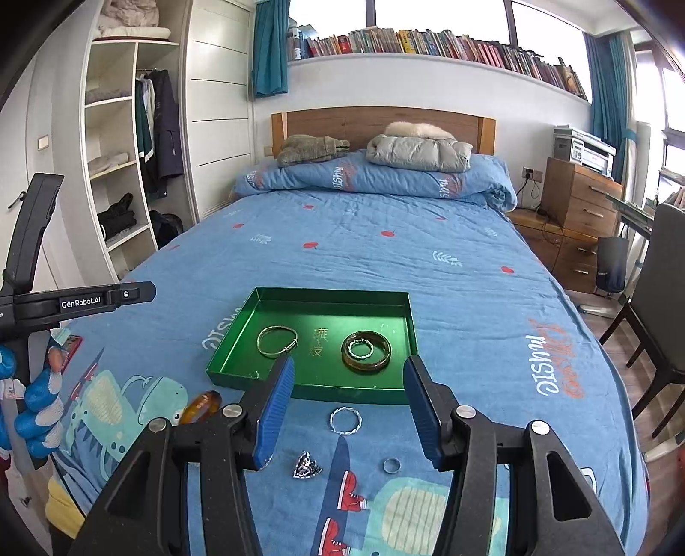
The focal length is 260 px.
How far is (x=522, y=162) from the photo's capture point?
4.560ft

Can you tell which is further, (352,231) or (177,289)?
(352,231)

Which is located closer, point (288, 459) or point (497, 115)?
point (288, 459)

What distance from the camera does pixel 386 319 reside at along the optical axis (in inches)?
18.40

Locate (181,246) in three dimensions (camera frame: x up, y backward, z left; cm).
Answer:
(16.5, -81.3, 61.1)

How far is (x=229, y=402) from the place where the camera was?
0.32m

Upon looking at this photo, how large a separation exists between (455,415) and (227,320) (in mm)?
474

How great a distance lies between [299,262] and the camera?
66.1 cm

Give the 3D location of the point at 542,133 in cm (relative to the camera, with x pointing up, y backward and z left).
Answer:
(110.9, -121.8, -135.8)

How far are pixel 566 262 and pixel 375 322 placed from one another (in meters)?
1.62

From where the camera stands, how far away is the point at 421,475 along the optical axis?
0.24 meters

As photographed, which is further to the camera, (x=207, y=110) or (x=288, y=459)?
(x=207, y=110)

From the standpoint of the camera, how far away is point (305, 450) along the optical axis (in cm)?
27.1

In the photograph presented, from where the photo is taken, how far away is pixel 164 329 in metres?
0.44

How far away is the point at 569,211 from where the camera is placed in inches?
44.94

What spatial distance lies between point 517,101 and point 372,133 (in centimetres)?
108.2

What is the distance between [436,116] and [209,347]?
5.757 ft

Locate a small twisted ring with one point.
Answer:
[361,347]
